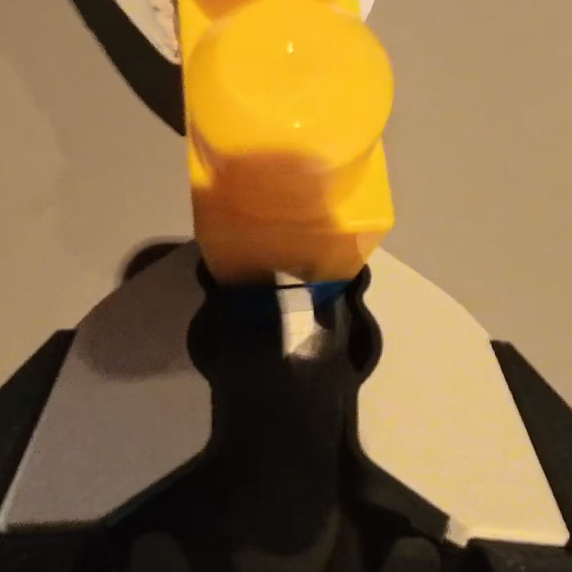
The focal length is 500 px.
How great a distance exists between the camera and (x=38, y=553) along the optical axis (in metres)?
0.059

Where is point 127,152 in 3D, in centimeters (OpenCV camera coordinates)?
(-5.1, -4.3, 16.0)

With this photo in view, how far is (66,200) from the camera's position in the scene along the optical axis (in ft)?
0.510

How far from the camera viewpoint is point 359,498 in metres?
0.074

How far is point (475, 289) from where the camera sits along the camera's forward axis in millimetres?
154

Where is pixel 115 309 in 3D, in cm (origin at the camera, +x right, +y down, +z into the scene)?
(-3.3, 0.4, 9.6)

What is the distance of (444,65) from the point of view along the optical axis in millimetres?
170

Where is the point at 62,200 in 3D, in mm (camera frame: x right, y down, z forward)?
(-70, -27, 155)

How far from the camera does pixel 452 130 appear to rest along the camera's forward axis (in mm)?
165

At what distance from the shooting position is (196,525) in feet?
0.451

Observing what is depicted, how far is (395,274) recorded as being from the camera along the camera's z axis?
0.111m

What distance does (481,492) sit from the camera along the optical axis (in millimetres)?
66
